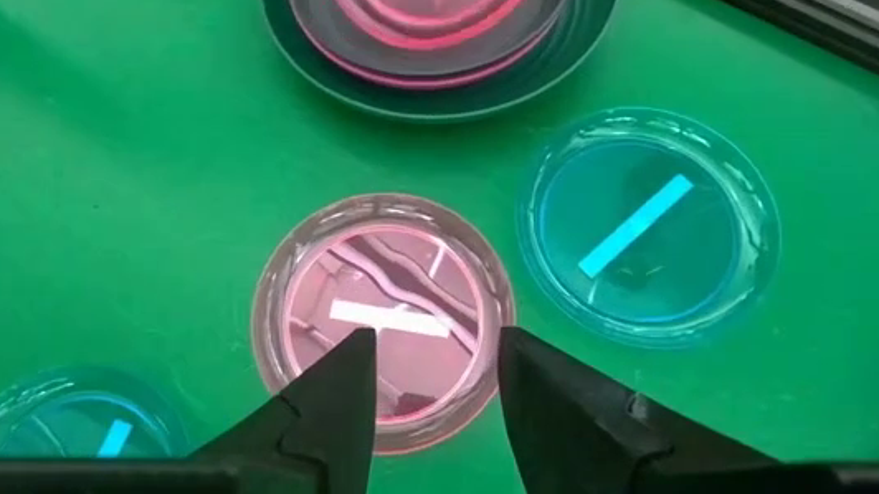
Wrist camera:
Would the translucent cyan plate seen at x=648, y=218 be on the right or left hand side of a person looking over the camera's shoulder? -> right
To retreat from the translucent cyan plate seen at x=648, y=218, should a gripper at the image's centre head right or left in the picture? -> left
